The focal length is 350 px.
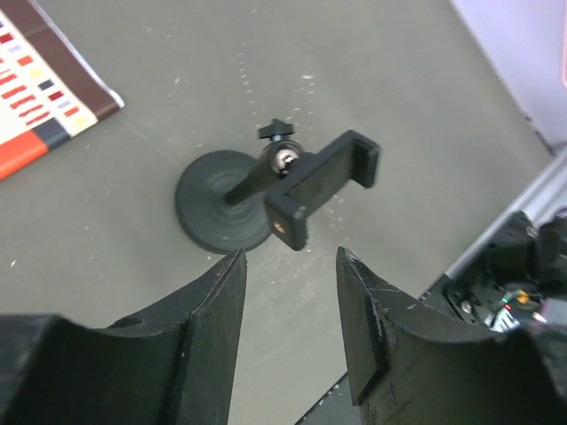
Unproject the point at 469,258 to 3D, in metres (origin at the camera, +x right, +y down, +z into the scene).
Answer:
(0.247, 0.061, 0.469)

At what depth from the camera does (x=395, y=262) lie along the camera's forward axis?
43.1cm

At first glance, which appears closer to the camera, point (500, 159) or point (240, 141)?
point (240, 141)

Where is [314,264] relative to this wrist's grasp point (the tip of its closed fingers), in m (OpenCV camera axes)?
(0.029, 0.039, 0.245)

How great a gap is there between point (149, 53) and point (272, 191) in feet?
0.961

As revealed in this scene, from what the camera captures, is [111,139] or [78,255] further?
[111,139]

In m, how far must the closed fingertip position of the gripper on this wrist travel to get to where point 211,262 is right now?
0.225

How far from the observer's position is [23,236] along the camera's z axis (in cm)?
30.5

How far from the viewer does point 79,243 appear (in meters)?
0.319

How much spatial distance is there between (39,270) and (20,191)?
0.074 m

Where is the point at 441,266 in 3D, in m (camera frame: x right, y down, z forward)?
(0.202, 0.071, 0.454)

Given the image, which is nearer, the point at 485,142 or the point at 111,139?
the point at 111,139

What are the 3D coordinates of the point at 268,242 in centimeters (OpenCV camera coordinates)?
(-2.1, 3.2, 38.2)

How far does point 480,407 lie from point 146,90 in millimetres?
400

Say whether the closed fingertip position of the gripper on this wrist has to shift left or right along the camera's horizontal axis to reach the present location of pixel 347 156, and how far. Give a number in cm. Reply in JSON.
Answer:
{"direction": "right", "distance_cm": 3.4}

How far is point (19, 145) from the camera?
0.309 m

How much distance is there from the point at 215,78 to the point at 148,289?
24.3 centimetres

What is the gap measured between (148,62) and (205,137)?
0.336ft

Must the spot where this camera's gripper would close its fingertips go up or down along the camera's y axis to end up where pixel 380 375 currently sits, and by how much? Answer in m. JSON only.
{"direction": "down", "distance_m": 0.017}

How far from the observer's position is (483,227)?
1.617 ft

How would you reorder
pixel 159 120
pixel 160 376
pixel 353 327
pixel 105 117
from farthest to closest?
pixel 159 120, pixel 105 117, pixel 353 327, pixel 160 376

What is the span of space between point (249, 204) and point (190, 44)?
197mm

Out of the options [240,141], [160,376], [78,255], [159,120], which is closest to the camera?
[160,376]

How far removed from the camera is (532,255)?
15.66 inches

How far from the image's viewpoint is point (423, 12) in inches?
21.16

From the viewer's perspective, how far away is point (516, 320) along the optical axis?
477 millimetres

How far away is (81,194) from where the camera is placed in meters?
0.327
